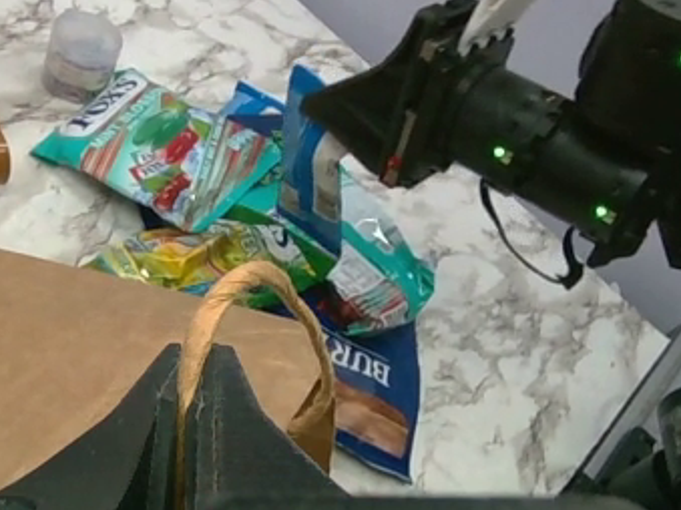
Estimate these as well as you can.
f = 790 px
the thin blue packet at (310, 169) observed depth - 52 cm.
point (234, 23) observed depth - 85 cm.
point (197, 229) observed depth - 56 cm.
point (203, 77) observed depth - 76 cm.
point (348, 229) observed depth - 63 cm.
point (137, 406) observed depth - 11 cm.
